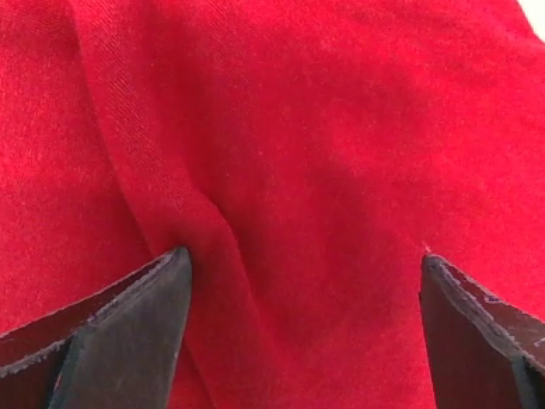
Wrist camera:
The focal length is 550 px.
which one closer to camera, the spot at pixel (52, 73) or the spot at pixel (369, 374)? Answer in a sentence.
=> Of the two, the spot at pixel (52, 73) and the spot at pixel (369, 374), the one nearest the camera is the spot at pixel (52, 73).
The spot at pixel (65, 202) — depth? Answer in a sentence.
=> Seen from the camera, the spot at pixel (65, 202) lies at a depth of 14.9cm.
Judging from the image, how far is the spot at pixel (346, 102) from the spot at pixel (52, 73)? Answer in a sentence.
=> The 3D distance between the spot at pixel (346, 102) and the spot at pixel (52, 73) comes to 8.2cm.
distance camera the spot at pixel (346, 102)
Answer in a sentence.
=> The photo places the spot at pixel (346, 102) at a depth of 16.7cm.
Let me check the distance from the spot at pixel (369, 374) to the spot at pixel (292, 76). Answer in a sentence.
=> The distance separating the spot at pixel (369, 374) and the spot at pixel (292, 76) is roughly 10.1cm.
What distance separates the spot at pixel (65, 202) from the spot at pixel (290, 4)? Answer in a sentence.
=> The direct distance between the spot at pixel (65, 202) and the spot at pixel (290, 4) works out to 8.1cm.
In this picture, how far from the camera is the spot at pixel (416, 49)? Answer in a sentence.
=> The z-distance from the camera to the spot at pixel (416, 49) is 16.8cm.
